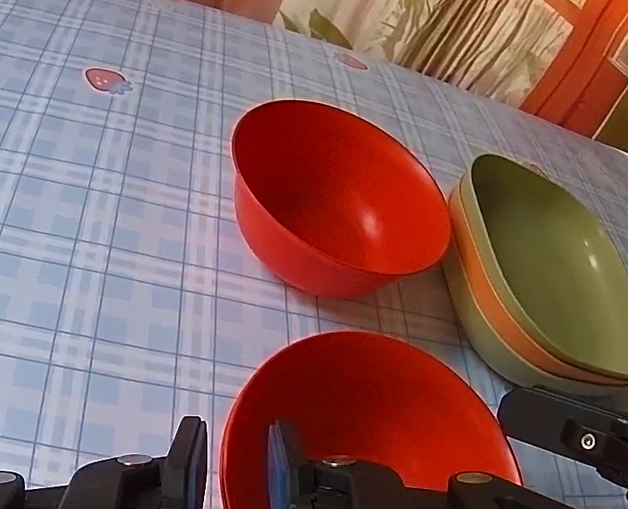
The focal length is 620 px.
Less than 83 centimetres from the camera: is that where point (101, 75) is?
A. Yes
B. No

A

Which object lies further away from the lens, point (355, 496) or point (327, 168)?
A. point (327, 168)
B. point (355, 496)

A

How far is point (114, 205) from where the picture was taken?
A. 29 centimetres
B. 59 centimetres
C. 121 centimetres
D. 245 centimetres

A

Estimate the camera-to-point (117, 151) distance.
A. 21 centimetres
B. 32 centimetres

B

